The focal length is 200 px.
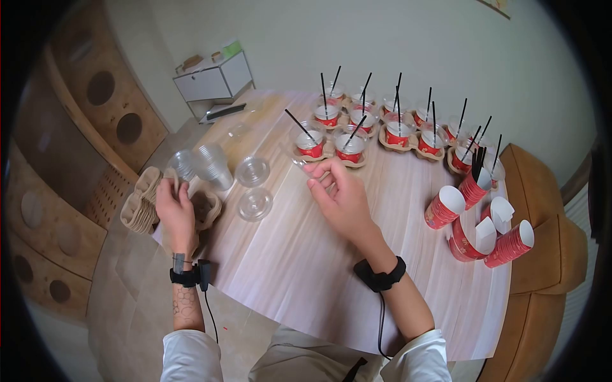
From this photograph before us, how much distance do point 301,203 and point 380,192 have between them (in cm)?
20.9

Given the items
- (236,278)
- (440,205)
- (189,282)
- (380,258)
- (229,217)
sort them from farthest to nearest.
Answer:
1. (229,217)
2. (236,278)
3. (440,205)
4. (189,282)
5. (380,258)

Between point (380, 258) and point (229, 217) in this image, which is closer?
point (380, 258)

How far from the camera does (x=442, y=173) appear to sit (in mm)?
493

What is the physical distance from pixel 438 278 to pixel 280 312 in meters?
0.372

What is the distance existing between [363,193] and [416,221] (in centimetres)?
25.4

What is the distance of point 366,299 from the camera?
1.196 feet

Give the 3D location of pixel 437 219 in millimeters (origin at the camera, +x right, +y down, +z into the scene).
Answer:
(306, 59, 380)

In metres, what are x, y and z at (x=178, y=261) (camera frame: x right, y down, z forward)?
(-0.245, 0.132, 0.306)

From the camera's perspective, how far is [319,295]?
380 millimetres

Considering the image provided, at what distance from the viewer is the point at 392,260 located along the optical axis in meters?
0.283

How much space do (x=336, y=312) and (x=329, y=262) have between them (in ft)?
0.382

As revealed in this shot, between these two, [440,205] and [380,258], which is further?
[440,205]

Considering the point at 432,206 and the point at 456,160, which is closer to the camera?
the point at 432,206

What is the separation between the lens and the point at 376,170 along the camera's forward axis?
1.729 ft

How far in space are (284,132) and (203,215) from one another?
0.377 metres

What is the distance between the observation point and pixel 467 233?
1.289 feet

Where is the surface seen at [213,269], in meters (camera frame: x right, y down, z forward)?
(-0.236, 0.195, 0.438)

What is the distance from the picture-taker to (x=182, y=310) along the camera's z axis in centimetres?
28.5

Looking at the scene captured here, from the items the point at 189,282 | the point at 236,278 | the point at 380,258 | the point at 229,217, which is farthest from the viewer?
the point at 229,217

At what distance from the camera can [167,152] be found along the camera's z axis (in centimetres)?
198.3

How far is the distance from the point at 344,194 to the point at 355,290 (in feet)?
0.775

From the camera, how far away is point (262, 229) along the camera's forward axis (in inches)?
18.89
